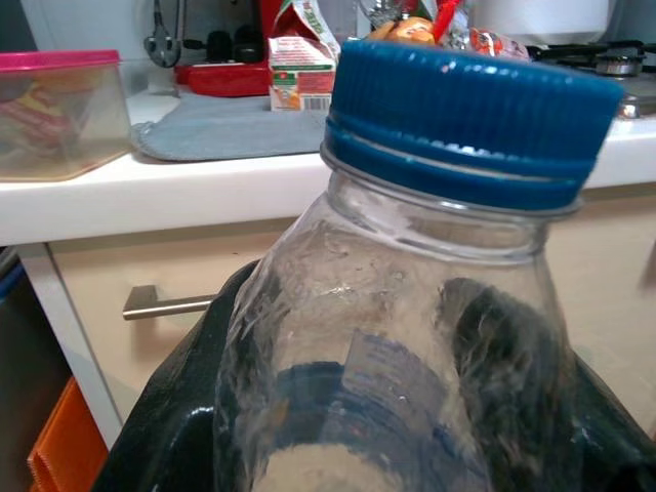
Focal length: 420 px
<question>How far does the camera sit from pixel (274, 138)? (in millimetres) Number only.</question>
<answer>301</answer>
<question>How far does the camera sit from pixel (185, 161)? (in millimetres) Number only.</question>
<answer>273</answer>
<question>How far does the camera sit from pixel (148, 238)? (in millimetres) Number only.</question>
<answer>270</answer>
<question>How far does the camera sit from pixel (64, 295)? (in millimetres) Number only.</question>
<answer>282</answer>
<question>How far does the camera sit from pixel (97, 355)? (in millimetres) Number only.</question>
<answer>311</answer>
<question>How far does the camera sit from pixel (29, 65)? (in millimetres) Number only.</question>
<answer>217</answer>
